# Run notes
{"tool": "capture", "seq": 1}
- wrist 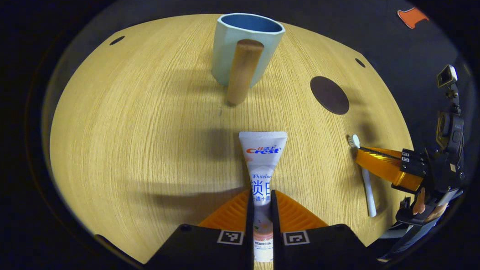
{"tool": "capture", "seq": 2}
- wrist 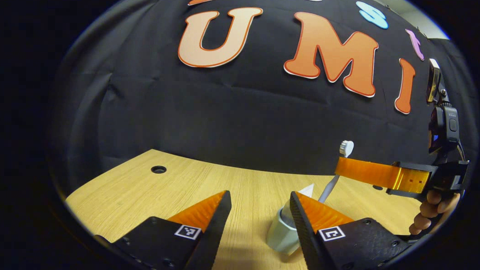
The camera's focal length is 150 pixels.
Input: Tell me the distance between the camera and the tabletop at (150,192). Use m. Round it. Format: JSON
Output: {"result_m": 0.31}
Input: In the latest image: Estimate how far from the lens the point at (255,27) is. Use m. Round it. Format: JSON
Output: {"result_m": 0.38}
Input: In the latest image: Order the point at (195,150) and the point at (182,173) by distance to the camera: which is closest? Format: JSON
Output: {"result": "point at (182,173)"}
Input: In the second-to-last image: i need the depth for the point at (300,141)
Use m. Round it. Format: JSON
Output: {"result_m": 0.19}
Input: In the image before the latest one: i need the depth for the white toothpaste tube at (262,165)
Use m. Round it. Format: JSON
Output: {"result_m": 0.14}
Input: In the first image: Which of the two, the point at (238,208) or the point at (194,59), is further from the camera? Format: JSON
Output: {"result": "point at (194,59)"}
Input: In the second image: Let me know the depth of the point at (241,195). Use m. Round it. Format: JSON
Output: {"result_m": 0.38}
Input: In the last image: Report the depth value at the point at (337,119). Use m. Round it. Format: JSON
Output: {"result_m": 0.44}
